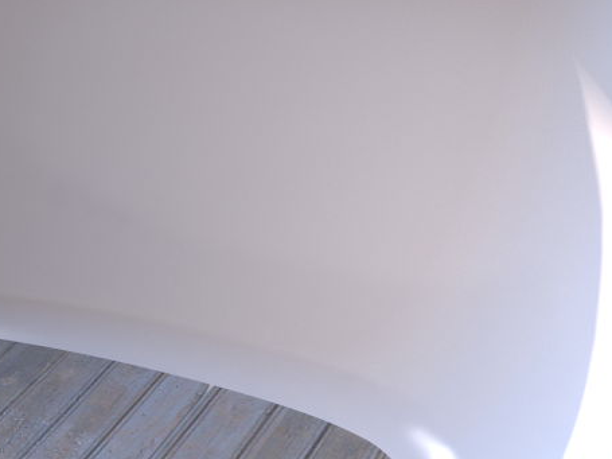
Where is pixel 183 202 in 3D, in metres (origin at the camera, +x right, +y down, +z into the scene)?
(-0.19, -0.04, 1.84)

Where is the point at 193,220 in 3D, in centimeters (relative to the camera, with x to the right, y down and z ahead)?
(-17, -1, 184)

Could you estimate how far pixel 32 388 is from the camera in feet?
6.00

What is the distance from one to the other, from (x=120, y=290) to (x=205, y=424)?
30cm

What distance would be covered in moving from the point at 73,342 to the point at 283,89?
21.7 inches

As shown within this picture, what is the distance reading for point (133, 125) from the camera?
1.84 m

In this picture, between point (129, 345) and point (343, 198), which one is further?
point (129, 345)

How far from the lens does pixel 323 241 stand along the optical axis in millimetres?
1752

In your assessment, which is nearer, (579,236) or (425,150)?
(579,236)

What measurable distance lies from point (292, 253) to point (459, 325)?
11.0 inches

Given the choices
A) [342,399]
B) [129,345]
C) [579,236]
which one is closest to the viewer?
[579,236]

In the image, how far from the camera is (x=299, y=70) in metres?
1.69

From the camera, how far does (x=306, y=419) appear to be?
1739 millimetres

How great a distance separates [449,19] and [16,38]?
71 centimetres

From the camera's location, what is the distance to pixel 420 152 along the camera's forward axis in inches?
64.6

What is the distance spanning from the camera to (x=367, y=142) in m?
1.68

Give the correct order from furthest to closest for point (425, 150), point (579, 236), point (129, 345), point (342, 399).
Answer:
point (129, 345)
point (342, 399)
point (425, 150)
point (579, 236)

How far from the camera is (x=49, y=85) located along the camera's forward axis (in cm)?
187

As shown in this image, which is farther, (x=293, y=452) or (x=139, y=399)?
(x=139, y=399)

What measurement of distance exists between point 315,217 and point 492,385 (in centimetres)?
36

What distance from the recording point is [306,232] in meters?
1.76

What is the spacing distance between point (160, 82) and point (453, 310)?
556 millimetres

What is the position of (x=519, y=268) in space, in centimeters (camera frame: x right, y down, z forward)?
(28, 5, 157)
